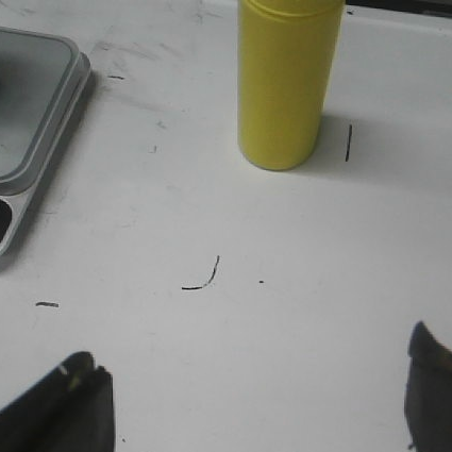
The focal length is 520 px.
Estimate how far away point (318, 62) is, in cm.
32.3
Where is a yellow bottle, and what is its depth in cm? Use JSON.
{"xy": [287, 36], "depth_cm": 30.0}
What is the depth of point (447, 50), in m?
0.482
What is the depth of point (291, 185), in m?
0.411
